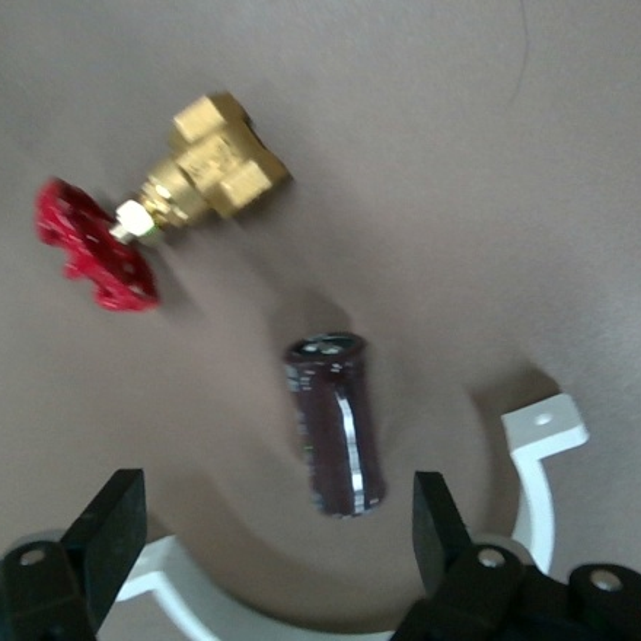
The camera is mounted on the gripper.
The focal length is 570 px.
To line the gripper up with the capacitor in its own frame, it must move 0.6 inches up.
To be level with the capacitor, the gripper must still advance 1.3 inches.
The lateral correction needed for the capacitor is to the right.
